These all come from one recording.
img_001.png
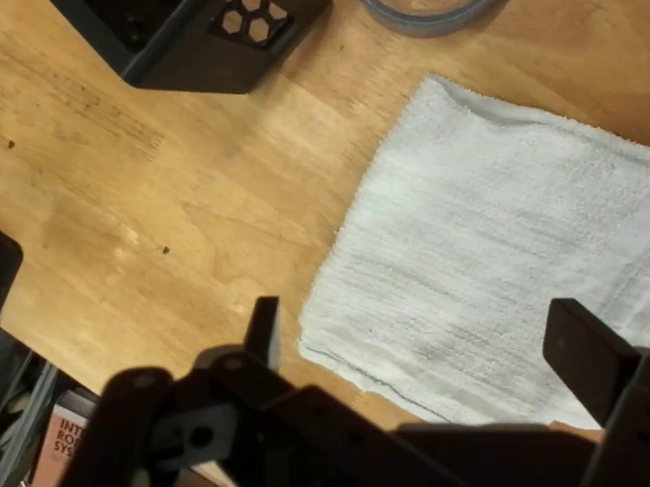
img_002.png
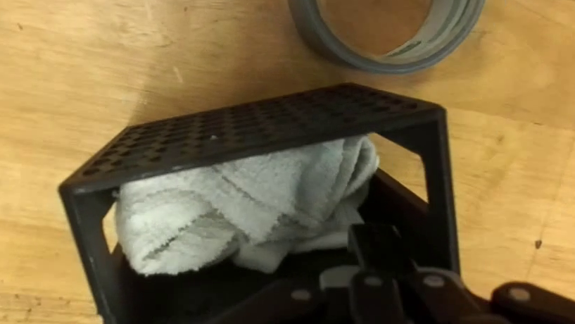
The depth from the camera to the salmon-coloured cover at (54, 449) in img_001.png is nine hundred five millimetres.
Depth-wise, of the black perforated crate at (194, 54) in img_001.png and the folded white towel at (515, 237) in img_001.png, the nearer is the black perforated crate.
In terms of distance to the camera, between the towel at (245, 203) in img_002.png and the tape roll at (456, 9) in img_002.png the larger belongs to the tape roll.
